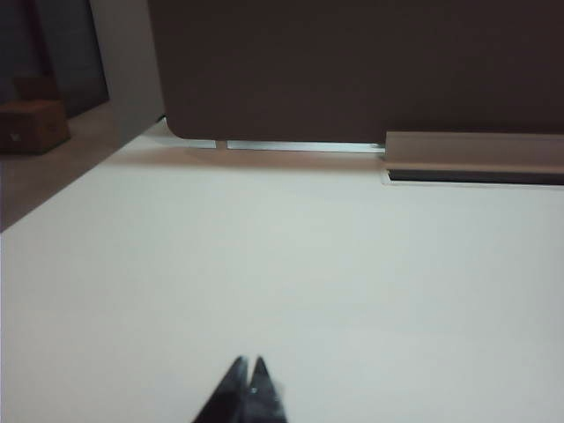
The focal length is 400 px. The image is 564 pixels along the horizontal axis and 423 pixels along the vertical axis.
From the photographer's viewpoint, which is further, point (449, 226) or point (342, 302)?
point (449, 226)

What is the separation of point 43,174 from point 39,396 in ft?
9.421

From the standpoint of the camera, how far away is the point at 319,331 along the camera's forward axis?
357mm

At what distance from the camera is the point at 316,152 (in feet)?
2.653

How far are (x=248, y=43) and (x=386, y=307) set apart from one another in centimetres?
53.9

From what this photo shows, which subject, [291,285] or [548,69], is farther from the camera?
[548,69]

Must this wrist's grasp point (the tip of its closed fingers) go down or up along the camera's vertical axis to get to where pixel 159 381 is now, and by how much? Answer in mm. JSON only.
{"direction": "down", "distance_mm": 93}

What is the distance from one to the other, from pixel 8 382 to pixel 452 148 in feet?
2.295

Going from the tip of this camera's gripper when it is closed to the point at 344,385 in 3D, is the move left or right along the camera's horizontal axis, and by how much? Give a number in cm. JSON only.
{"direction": "right", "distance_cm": 5.1}

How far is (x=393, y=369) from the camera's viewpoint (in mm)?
317

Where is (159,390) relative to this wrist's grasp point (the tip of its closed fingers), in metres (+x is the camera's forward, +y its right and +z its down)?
(0.209, -0.089, 0.097)

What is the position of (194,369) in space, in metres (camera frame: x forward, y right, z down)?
(0.321, -0.076, 0.126)

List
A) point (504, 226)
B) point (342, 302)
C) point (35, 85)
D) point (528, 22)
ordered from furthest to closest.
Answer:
point (35, 85), point (528, 22), point (504, 226), point (342, 302)

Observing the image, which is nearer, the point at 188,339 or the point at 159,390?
the point at 159,390

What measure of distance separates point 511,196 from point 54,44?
14.241 ft

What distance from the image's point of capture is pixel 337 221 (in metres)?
0.544

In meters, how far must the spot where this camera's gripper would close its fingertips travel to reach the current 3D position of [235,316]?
0.290

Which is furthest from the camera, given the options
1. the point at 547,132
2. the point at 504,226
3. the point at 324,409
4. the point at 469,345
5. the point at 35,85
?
the point at 35,85

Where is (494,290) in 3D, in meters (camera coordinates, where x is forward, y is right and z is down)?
(0.405, 0.207, 0.078)

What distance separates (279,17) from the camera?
26.87 inches

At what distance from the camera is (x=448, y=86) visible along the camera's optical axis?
70.3cm

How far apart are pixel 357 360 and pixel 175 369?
0.146 m

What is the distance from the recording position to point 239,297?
401mm

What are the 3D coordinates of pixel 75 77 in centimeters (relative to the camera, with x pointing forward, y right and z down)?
(404.9, -215.5, -135.5)

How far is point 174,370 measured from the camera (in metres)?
0.321

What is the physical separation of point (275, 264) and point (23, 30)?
160.40 inches

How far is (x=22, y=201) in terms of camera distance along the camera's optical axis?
2.333m
